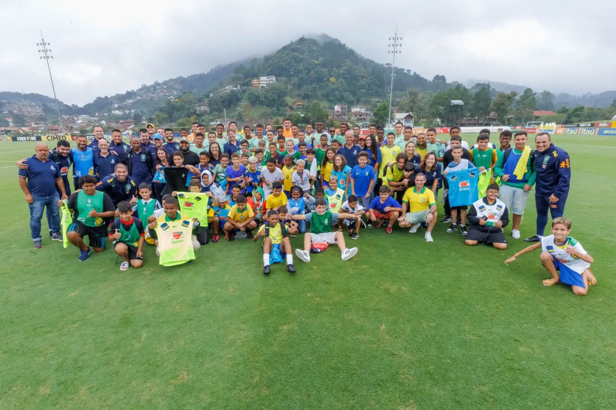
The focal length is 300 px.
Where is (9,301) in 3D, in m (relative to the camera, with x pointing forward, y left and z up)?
(4.00, 4.02, -1.30)

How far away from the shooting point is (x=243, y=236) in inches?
241

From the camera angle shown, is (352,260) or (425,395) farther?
(352,260)

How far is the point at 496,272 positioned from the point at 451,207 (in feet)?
6.75

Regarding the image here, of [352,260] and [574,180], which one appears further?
[574,180]

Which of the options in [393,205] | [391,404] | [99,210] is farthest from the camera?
[393,205]

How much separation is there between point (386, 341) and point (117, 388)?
2.59 m

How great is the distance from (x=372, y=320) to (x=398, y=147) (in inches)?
180

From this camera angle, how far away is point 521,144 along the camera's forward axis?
5.51 metres

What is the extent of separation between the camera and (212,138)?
25.9 ft

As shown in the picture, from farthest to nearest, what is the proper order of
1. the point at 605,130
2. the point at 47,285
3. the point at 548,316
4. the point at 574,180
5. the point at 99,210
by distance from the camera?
the point at 605,130 → the point at 574,180 → the point at 99,210 → the point at 47,285 → the point at 548,316

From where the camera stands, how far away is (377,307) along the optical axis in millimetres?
3725

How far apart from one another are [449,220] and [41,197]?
850cm

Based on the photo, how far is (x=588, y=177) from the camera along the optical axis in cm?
1109

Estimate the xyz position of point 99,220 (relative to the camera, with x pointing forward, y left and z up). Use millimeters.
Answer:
(5359, 3770, -281)

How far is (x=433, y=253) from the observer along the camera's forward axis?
5.20 metres

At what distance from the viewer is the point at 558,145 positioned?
22.3 metres

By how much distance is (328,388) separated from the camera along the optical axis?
263 centimetres

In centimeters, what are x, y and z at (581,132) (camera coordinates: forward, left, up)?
(3569, -3293, 868)

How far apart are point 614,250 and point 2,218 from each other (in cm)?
1320

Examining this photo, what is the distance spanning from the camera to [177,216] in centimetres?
509

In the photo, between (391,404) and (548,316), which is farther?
(548,316)

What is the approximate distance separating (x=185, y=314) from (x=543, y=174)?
621 centimetres
